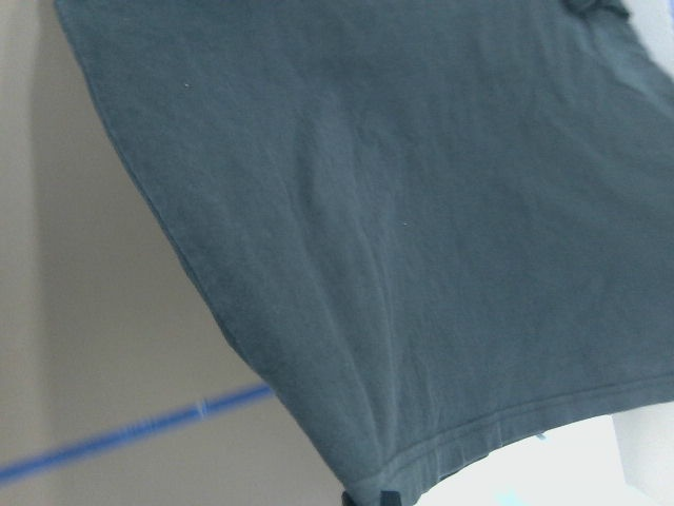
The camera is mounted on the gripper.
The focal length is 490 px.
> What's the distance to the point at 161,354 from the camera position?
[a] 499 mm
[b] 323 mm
[b] 323 mm
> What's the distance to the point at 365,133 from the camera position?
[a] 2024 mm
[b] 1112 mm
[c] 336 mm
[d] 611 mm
[c] 336 mm
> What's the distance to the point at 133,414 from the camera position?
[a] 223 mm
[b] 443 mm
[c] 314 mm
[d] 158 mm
[c] 314 mm
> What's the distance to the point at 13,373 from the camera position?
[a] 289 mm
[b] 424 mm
[a] 289 mm
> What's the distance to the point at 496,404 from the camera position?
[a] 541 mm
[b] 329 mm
[b] 329 mm
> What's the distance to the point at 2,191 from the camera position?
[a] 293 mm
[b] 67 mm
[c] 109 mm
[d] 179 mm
[a] 293 mm
